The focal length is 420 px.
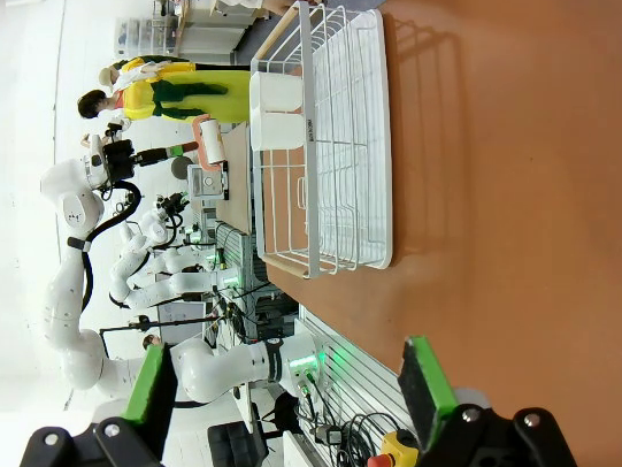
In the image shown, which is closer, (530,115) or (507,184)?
(530,115)

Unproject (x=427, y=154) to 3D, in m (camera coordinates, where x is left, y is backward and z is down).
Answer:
(-0.164, -0.565, -0.111)

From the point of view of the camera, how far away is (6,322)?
357.5 centimetres

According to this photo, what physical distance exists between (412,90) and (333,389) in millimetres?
830

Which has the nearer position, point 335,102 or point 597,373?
point 597,373

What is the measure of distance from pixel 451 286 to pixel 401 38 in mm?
379

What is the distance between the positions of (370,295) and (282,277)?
23.85 inches

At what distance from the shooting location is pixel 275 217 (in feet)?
3.978

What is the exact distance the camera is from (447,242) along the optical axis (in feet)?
1.754

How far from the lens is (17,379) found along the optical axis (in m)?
3.641

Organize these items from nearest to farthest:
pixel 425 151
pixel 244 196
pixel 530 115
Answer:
pixel 530 115 < pixel 425 151 < pixel 244 196

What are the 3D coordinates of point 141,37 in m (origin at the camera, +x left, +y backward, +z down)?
(1.757, -3.804, -2.082)

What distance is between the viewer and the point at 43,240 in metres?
3.679

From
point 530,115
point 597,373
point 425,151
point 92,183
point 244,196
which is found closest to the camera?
point 597,373

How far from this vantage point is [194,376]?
1021 millimetres

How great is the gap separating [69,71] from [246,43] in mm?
1909

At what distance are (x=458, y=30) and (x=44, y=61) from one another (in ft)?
14.735

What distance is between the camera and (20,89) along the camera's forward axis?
340.2 centimetres

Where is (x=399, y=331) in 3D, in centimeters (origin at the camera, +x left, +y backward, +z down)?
(-14.6, -65.9, 16.0)

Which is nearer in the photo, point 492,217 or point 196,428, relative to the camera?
point 492,217

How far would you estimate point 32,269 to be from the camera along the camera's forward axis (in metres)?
3.662

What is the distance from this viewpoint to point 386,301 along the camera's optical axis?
2.296ft

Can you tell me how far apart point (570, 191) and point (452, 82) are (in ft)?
0.740
